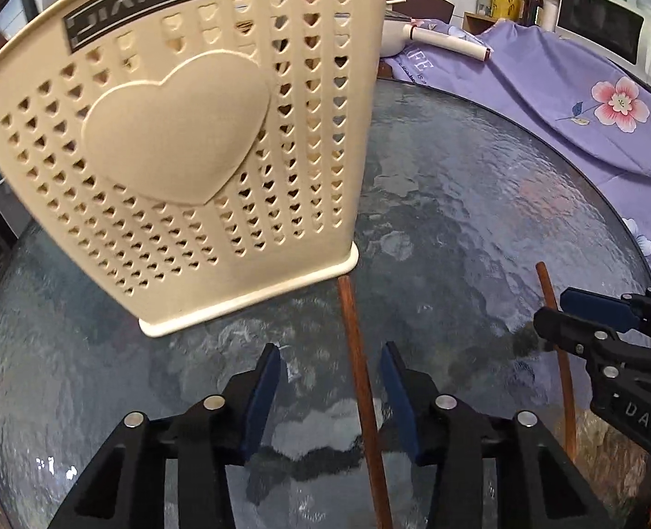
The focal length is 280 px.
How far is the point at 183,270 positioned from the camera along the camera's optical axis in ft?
0.368

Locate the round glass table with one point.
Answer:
(493, 188)

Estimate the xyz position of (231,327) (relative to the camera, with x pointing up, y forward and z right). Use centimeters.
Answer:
(-3.3, 14.0, -4.9)

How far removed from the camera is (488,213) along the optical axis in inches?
7.48

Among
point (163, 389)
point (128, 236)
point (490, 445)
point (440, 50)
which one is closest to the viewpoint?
point (490, 445)

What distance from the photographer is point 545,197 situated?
0.685 ft

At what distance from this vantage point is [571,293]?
0.125m

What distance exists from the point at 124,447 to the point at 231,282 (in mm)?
91

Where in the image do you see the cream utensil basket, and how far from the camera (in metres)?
[171, 150], 0.070 metres

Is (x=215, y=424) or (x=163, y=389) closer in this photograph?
(x=215, y=424)

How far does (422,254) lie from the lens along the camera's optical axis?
0.166 metres

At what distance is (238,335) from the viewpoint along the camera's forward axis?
0.137 metres

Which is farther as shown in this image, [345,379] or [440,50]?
[440,50]

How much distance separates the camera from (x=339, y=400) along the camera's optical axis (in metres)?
0.116

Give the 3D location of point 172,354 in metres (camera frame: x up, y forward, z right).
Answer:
(-0.047, 0.129, -0.082)

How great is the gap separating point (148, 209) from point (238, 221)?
0.035 meters

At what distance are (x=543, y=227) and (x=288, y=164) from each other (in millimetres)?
212

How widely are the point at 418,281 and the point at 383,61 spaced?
60.6 cm

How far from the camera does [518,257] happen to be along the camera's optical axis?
0.164 metres

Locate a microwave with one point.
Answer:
(609, 22)
